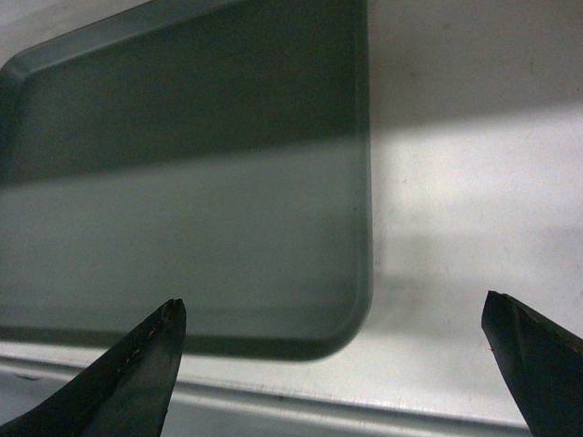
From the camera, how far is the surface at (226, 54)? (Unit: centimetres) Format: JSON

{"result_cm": 24.7}

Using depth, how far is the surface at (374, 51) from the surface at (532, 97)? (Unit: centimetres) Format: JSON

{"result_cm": 8.3}

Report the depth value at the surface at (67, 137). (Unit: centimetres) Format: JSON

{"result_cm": 29.6}

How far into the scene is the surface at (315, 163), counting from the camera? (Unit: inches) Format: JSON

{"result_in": 7.6}

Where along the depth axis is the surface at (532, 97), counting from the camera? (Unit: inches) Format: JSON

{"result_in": 6.4}

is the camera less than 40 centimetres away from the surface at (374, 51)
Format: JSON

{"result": true}

